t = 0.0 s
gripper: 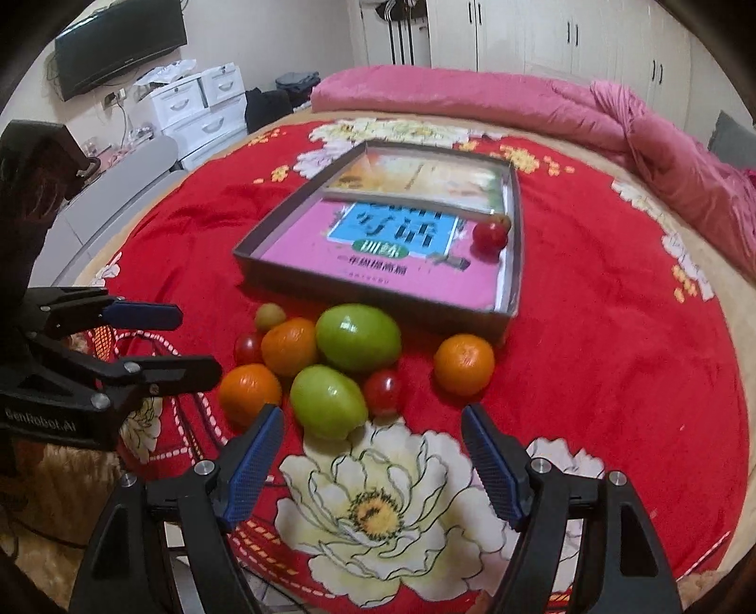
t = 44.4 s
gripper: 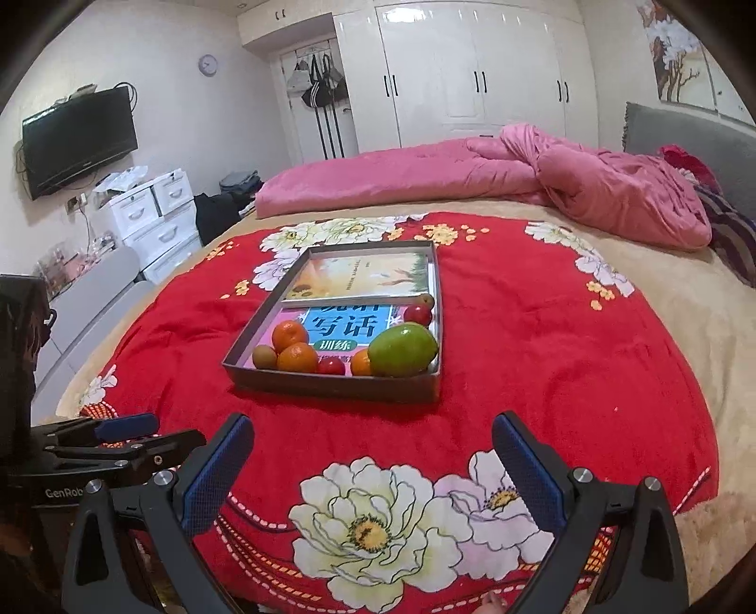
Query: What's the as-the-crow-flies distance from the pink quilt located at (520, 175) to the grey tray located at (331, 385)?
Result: about 31.5in
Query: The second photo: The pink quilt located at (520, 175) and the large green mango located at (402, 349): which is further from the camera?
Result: the pink quilt
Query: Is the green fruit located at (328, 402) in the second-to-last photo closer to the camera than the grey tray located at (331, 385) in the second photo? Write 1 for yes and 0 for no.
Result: 1
